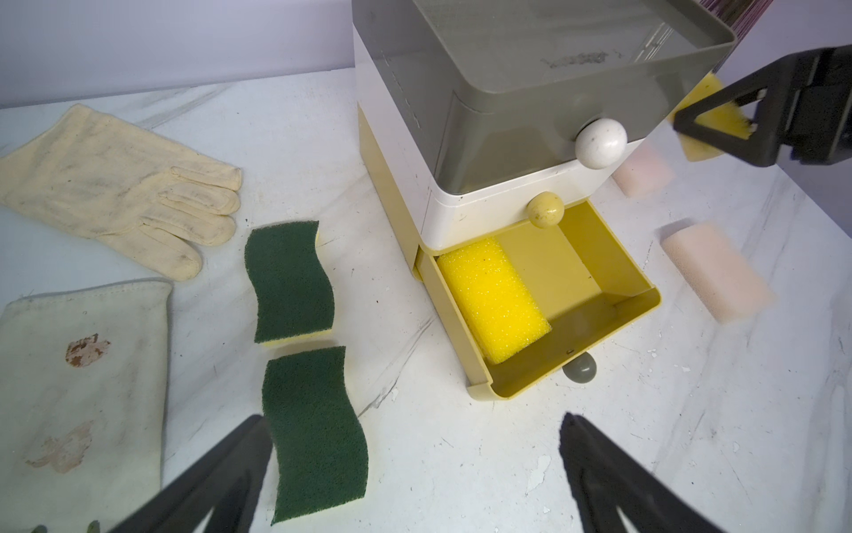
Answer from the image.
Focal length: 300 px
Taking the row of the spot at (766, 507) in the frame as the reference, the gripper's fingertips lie above it.
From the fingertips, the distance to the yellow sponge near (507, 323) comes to 22 cm.
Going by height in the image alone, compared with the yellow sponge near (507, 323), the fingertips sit lower.
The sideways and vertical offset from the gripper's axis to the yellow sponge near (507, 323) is 9 cm to the right and 10 cm down.
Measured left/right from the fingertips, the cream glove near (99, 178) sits 35 cm to the left.
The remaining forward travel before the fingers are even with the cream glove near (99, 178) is 27 cm.
